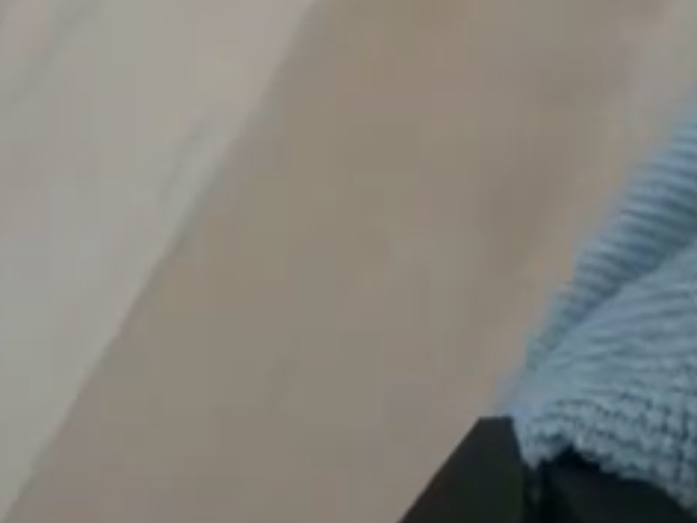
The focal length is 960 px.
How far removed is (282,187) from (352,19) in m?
0.029

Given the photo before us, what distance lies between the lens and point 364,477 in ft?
0.397

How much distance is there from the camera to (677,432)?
0.090 meters

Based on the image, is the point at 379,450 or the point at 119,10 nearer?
the point at 379,450

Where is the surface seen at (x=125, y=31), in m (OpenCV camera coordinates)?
(-0.034, -0.035, 0.152)

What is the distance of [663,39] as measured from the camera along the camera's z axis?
0.135 m

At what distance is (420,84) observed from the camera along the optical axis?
0.140 m

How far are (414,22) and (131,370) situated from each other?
65 mm

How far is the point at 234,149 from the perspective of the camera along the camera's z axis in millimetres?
141

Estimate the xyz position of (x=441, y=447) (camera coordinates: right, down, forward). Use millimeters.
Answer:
(12, 24, 120)

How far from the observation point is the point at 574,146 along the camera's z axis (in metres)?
0.132

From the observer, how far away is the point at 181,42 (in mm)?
150

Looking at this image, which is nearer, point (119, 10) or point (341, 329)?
point (341, 329)

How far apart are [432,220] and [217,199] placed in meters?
0.031

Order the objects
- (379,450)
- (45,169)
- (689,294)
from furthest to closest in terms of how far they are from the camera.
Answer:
1. (45,169)
2. (379,450)
3. (689,294)

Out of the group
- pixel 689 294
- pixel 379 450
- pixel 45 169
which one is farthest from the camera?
pixel 45 169

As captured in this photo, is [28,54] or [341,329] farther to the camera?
[28,54]

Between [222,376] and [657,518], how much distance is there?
6.8cm

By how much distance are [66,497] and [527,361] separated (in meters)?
0.063

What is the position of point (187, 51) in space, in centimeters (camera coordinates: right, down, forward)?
(-2.4, -3.2, 14.9)

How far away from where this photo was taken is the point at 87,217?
0.465 ft

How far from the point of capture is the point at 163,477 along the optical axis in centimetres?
12.6
